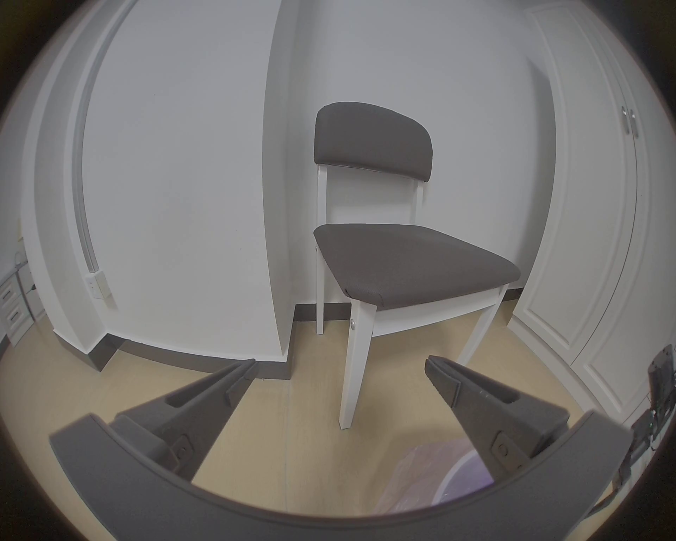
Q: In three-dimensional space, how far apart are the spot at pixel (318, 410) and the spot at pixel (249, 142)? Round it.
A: approximately 25 inches
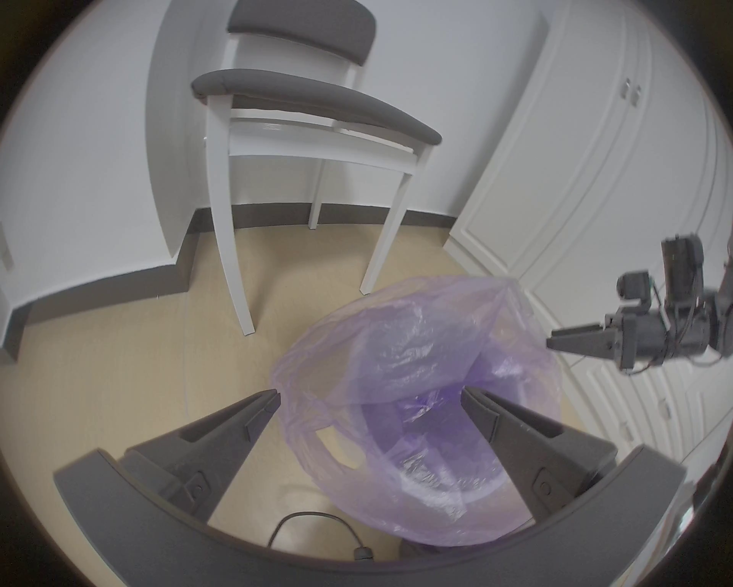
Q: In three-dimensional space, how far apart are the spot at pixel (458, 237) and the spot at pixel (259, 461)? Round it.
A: approximately 41 inches
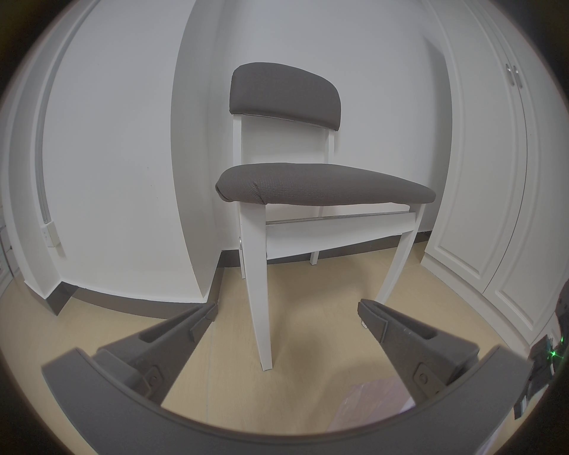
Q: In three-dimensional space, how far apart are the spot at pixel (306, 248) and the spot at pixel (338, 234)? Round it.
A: approximately 2 inches
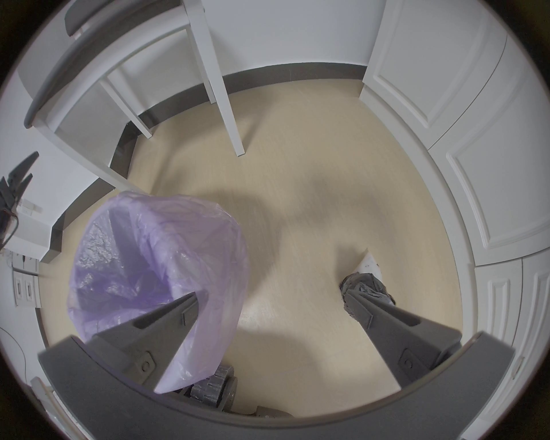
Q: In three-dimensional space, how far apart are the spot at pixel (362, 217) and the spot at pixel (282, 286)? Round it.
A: approximately 10 inches
